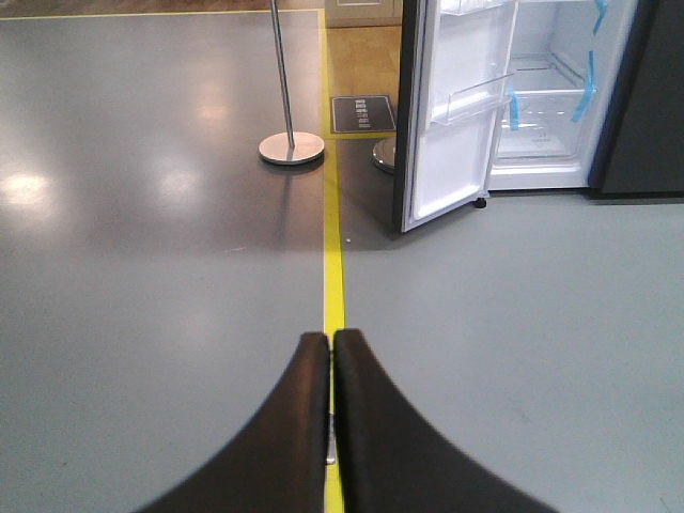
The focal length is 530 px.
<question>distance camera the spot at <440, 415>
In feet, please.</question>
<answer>3.7ft</answer>
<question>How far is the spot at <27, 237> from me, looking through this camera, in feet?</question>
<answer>5.8ft</answer>
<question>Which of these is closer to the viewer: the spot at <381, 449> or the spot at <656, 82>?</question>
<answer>The spot at <381, 449></answer>
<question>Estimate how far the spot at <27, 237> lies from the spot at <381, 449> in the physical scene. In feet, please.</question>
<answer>6.4ft</answer>
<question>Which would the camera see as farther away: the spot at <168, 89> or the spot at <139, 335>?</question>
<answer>The spot at <168, 89></answer>
